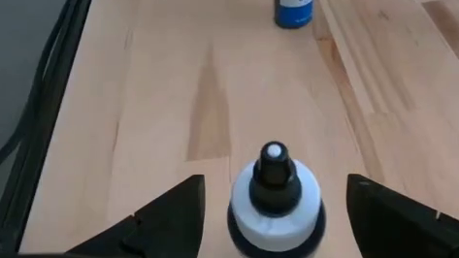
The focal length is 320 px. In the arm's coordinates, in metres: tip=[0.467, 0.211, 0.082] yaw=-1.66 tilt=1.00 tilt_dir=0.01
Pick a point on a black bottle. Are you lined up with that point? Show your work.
Black bottle: pixel (276, 211)
Going straight down, the gripper lands at: (280, 186)
Offset right in the image ≈ -0.001 m
Offset up in the image ≈ -0.014 m
Image right, in the arm's axes = (cos(yaw), sin(yaw)) = (cos(-1.66), sin(-1.66)) = (-0.089, -0.996)
Image up, in the arm's axes = (-sin(yaw), cos(yaw)) = (0.996, -0.089)
Move = offset right × image right + offset up × image up = -0.001 × (-0.089, -0.996) + (-0.014) × (0.996, -0.089) = (-0.014, 0.002) m
Target = tip + move = (0.467, 0.211) + (-0.014, 0.002) = (0.453, 0.213) m
Distance to move = √((-0.014)² + 0.002²) = 0.014 m
Lined up (within 0.02 m)? 0.014 < 0.02, so yes
